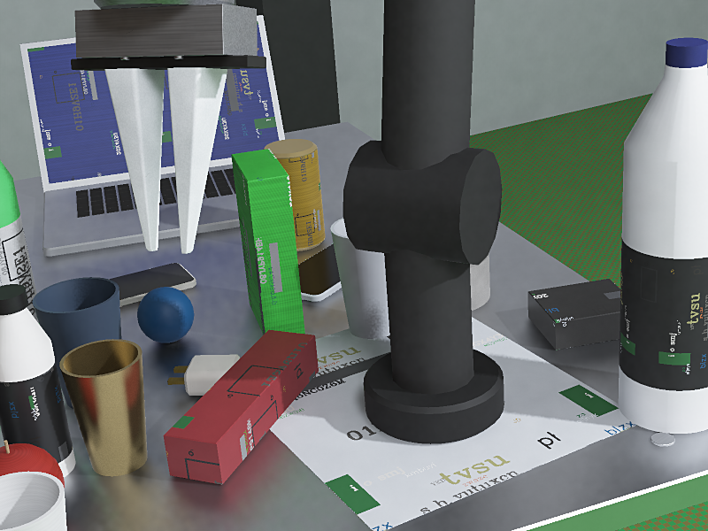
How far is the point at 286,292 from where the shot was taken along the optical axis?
3.631 ft

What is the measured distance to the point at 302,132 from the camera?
1.799 m

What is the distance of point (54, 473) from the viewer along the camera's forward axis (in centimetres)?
84.1

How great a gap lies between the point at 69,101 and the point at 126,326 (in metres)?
0.541

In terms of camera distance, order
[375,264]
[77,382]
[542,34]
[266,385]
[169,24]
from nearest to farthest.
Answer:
[169,24], [77,382], [266,385], [375,264], [542,34]

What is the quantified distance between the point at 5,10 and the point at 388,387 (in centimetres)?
269.7

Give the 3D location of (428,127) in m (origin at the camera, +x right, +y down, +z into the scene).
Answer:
(0.057, -0.105, 0.852)

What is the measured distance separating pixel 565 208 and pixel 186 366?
2.516 m

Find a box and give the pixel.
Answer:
(241,407)

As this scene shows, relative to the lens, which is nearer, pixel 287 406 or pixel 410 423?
pixel 410 423

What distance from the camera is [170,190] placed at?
1.537 meters

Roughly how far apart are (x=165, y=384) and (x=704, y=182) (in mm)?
522

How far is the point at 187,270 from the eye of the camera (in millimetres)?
1306

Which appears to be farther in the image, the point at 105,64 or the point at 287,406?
the point at 287,406

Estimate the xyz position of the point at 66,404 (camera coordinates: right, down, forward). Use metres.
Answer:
(-0.265, 0.128, 1.034)

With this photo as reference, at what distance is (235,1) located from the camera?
11.801ft

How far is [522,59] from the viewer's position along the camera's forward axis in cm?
418.9

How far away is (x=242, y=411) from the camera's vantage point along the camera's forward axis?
0.919 meters
